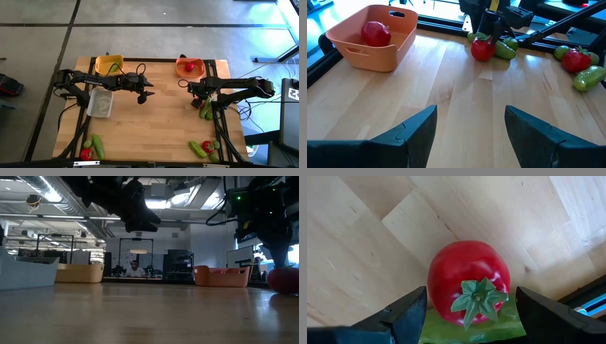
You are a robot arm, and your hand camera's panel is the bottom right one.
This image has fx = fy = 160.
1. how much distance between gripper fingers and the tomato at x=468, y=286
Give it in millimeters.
7
